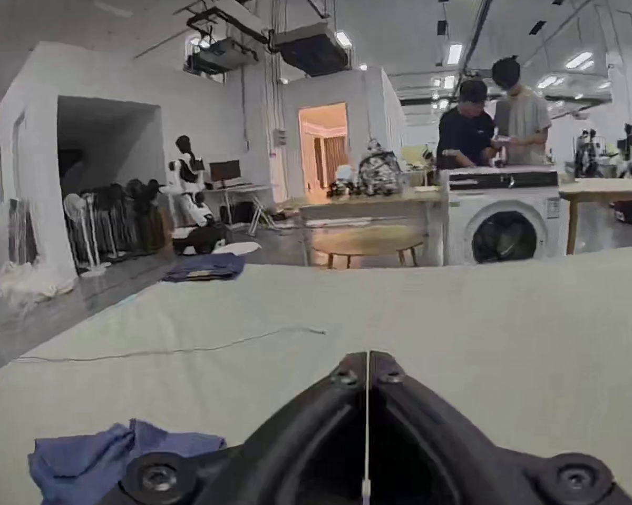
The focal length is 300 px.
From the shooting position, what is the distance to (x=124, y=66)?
354.1cm

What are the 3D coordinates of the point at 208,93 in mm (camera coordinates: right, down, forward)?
(-2306, -3153, 5355)

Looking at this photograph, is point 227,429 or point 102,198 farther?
point 102,198

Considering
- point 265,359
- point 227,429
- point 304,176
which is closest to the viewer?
point 227,429

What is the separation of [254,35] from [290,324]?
5849 mm

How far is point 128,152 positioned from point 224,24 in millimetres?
3069

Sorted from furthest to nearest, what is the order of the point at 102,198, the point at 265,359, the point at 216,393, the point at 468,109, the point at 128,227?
the point at 128,227 → the point at 102,198 → the point at 468,109 → the point at 265,359 → the point at 216,393

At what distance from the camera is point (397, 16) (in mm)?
6143

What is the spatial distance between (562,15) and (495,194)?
29.742 ft

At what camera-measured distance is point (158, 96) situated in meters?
4.27

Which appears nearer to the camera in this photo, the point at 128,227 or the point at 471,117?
the point at 471,117

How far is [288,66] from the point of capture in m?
6.31

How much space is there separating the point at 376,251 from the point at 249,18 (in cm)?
424.3

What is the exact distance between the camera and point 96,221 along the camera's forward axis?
392.6 centimetres

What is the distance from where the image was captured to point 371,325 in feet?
2.04

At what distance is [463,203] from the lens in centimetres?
129.5

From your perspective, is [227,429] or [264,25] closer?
[227,429]

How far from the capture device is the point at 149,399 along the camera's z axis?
0.43 metres

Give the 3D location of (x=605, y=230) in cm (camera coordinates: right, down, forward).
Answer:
(378.7, -18.0, 267.8)

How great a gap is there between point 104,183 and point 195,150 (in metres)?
2.15

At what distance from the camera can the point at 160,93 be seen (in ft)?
14.05

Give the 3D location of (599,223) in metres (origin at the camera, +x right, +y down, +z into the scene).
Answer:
(4.125, -0.327, 3.046)

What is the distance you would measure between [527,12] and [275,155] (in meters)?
7.90
